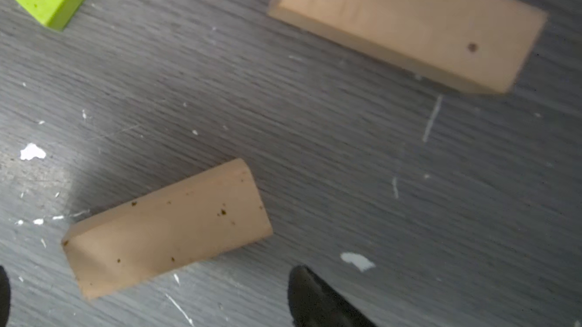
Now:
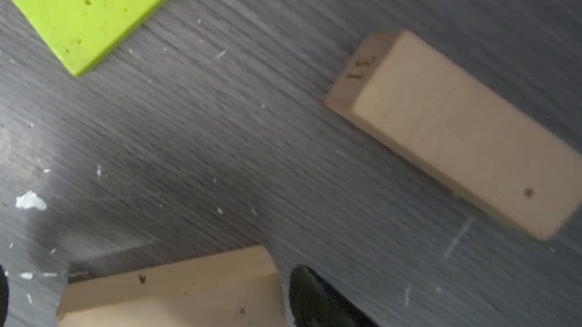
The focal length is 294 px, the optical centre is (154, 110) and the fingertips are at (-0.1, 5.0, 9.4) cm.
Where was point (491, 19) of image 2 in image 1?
out of view
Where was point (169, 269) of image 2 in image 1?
[157, 192]
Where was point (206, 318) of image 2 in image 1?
[191, 224]
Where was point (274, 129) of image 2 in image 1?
[228, 47]
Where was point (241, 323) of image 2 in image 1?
[224, 224]
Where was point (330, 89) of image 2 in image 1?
[269, 0]
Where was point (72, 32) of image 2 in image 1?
out of view
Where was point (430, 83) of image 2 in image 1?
out of view
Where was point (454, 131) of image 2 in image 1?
[379, 4]
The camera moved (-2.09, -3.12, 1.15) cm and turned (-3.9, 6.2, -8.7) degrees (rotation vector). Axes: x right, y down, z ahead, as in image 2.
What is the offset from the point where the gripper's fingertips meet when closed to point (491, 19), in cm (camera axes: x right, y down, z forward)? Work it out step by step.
Match in image 1: out of view, so can't triangulate
Estimated depth ≈ 8.8 cm
Right of the camera = (x - centre x) · depth / focal length = (491 - 154) · 8.8 / 294 = 10.1 cm
Down from the camera = (y - centre y) · depth / focal length = (19 - 110) · 8.8 / 294 = -2.7 cm
From the fingertips = (right, down, depth) - fingertips = (10.1, -2.7, 8.8) - (-0.1, 5.0, 9.4) = (10.2, -7.7, -0.6) cm
Would the fingertips close on that exact spot? no
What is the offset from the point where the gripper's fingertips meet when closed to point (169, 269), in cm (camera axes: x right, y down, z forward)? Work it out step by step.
Match in image 1: (157, 192)
Lens distortion: small
Without the rotation = (157, 192) rotated by (3.9, -6.2, 8.7) degrees = (115, 168)
Parallax in y = 168 - 269 = -101 px
Pixels from centre = 168 - 110 = 58 px
Depth = (focal length · move down - pixels from centre · move ahead) / parallax = (294 · (-3.12) - 58 · 1.15) / (-101) = (-917.28 - 66.7) / (-101) = -983.98 / (-101) = 9.7 cm
Right of the camera ≈ 0.5 cm
Down from the camera ≈ 5.0 cm
From the fingertips = (right, down, depth) - fingertips = (0.5, 5.0, 9.7) - (-0.1, 5.0, 9.4) = (0.6, 0.0, 0.3) cm
Would the fingertips close on that exact spot? yes
